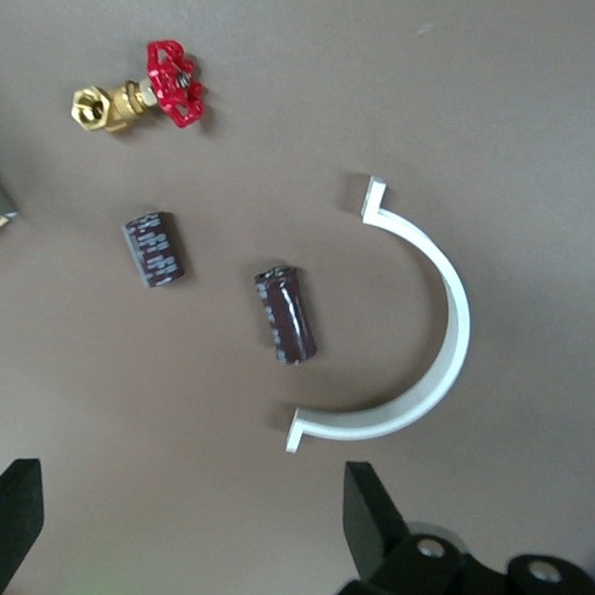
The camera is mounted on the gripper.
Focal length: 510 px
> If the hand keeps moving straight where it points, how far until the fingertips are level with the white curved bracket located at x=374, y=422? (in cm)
19.3 centimeters
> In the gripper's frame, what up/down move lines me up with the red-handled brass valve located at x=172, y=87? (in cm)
up 16.9 centimeters
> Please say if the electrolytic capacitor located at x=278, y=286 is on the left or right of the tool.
right
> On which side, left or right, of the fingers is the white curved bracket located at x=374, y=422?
right
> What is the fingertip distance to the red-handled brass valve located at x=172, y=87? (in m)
0.222 meters
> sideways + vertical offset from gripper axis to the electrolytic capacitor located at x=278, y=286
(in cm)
right 4.5 centimeters and up 5.3 centimeters
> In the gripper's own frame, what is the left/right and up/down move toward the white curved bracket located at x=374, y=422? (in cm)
right 11.5 centimeters and down 4.4 centimeters
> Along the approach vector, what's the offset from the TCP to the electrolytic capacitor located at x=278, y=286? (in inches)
7.1 inches
